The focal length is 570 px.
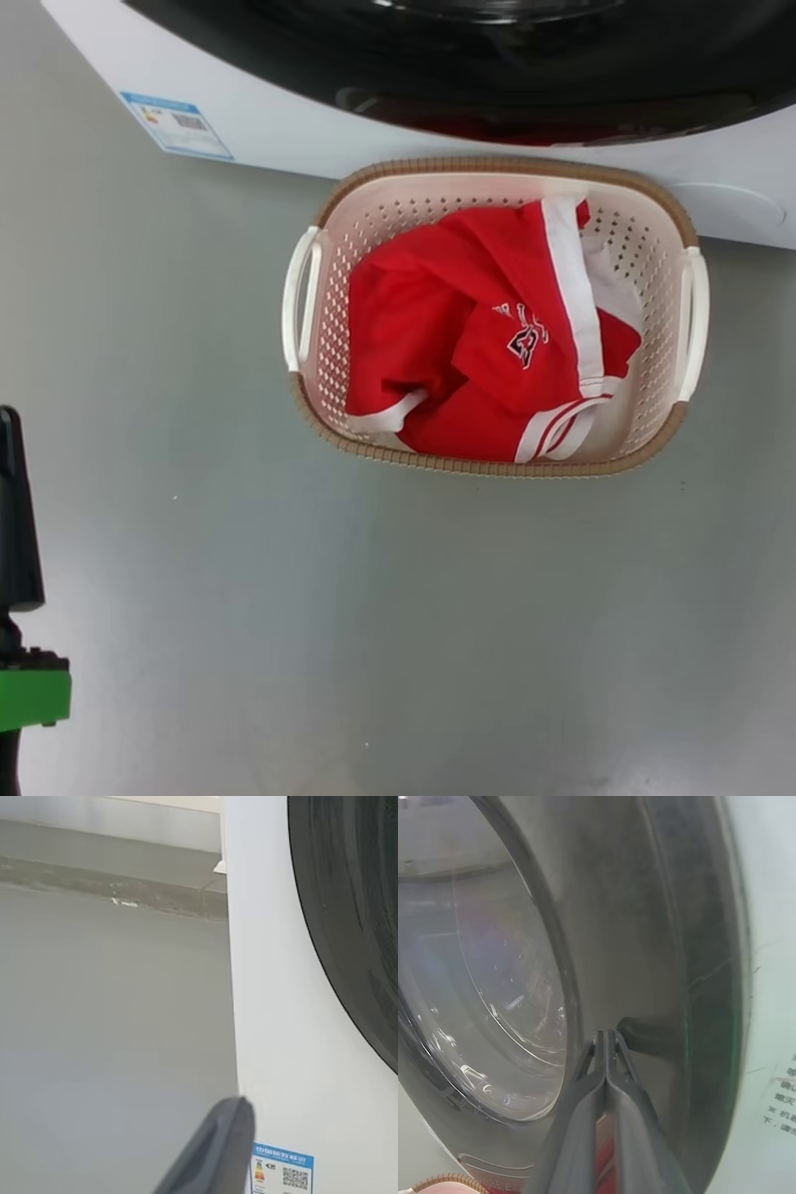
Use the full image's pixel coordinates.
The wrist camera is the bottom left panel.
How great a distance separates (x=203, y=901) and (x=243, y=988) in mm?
686

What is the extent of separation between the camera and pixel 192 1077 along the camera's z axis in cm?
71.7

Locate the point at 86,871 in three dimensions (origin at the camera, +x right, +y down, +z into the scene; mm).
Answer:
(-203, -233, 1185)

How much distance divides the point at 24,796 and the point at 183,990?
718 mm

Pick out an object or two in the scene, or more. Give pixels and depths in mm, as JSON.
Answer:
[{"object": "small blue label", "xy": [282, 1184], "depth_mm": 518}]

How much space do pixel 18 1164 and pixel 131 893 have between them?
654 mm

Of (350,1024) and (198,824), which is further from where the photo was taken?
(198,824)

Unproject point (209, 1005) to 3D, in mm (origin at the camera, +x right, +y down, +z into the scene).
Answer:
(18, 15, 856)

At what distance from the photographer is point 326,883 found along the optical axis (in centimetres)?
33.8

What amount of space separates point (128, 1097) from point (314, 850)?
44.3cm

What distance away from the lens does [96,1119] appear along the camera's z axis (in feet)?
2.187

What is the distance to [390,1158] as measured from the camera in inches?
17.81

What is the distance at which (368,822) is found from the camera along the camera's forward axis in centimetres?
31.1

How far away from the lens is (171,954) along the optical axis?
3.248 ft

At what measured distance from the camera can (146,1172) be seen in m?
0.598

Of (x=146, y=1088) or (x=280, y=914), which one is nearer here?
(x=280, y=914)

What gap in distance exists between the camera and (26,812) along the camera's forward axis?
1.385m

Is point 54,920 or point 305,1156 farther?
point 54,920
